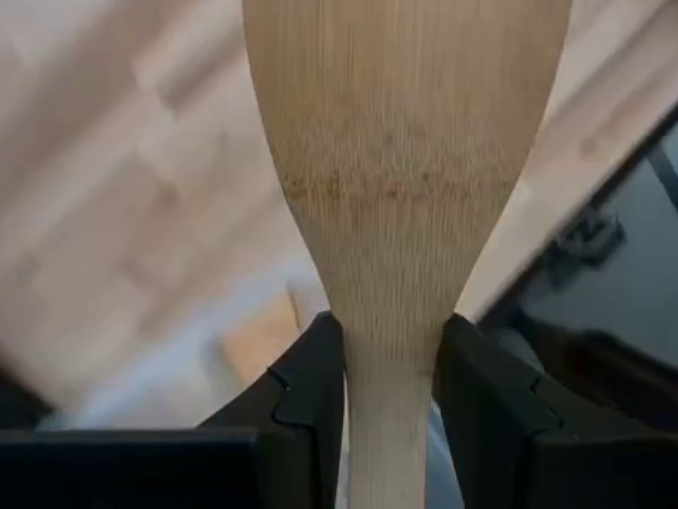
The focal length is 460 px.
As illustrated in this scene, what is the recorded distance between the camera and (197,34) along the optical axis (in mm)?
335

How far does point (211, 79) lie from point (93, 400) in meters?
0.264

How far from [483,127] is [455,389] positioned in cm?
4.6

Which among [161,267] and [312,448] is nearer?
[312,448]

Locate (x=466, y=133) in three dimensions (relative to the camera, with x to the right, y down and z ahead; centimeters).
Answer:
(2.2, -2.1, 8.0)

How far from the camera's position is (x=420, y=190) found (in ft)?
0.275

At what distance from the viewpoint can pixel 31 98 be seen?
12.22 inches

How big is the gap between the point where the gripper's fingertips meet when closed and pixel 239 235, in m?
0.279

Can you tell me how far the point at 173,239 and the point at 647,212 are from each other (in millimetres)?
1795

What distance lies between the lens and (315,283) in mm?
396

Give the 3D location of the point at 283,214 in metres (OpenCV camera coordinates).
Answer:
(-0.046, -0.033, 0.378)

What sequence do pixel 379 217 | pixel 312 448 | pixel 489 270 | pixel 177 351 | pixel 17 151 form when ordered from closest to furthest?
pixel 312 448 < pixel 379 217 < pixel 17 151 < pixel 177 351 < pixel 489 270

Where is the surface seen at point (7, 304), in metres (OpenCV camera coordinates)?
(-0.238, 0.036, 0.327)

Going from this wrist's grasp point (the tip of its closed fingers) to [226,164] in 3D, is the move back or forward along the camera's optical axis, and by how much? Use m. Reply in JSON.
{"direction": "forward", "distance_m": 0.248}

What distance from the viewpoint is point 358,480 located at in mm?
108

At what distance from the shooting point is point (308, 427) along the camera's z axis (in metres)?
0.059

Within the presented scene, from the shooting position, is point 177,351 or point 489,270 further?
point 489,270

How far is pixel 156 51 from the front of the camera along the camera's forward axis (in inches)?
12.93

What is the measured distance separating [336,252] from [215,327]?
0.311 meters

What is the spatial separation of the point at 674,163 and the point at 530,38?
198.5cm

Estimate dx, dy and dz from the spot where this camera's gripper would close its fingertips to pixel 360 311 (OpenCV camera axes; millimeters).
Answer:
(-7, -9, -17)

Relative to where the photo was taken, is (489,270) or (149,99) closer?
(149,99)

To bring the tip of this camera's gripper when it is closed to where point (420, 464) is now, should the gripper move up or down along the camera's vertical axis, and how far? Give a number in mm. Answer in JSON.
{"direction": "down", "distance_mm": 29}

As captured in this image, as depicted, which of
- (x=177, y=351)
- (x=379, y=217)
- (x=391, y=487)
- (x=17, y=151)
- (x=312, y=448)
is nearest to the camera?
(x=312, y=448)

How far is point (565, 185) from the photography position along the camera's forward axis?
0.461m

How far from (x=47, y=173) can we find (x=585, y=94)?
0.478 meters

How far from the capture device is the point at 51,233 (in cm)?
32.8
